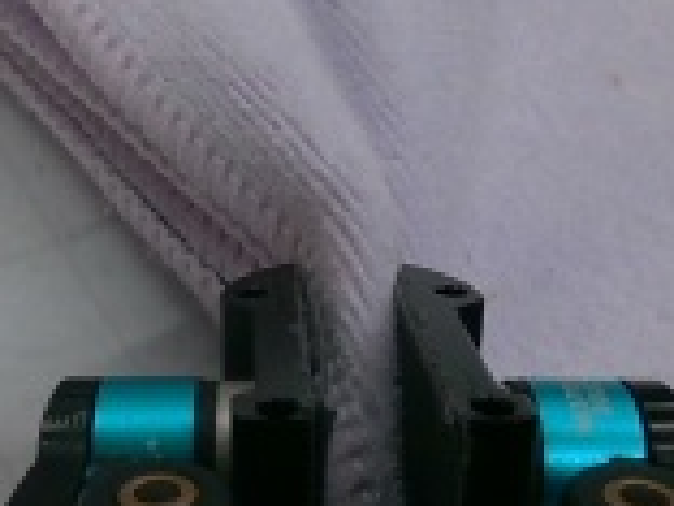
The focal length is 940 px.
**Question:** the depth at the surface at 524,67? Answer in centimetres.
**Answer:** 16.9 centimetres

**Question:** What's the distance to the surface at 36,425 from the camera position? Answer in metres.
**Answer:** 0.103 metres

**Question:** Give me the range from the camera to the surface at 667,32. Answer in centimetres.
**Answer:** 19.1 centimetres

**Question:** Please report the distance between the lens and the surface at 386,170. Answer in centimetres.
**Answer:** 12.7 centimetres

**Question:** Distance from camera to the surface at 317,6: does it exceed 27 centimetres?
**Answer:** Nope

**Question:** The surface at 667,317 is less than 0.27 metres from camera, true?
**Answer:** Yep

